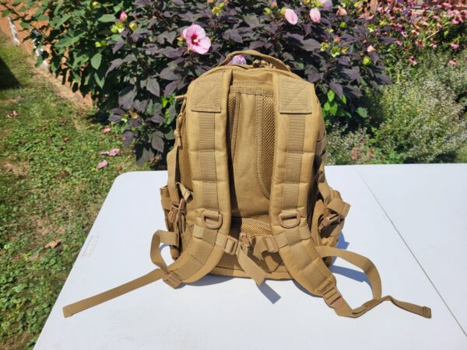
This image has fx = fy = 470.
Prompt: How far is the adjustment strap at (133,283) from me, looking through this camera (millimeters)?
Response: Estimated at 976 mm.

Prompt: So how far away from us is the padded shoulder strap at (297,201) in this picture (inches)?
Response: Around 36.8 in.

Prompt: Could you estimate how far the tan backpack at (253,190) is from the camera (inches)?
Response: The camera is 37.8 in from the tan backpack at (253,190).

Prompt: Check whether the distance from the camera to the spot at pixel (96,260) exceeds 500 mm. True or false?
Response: true

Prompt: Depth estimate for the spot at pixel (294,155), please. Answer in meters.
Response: The camera is 0.909 m from the spot at pixel (294,155).

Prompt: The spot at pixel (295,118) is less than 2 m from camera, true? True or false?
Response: true

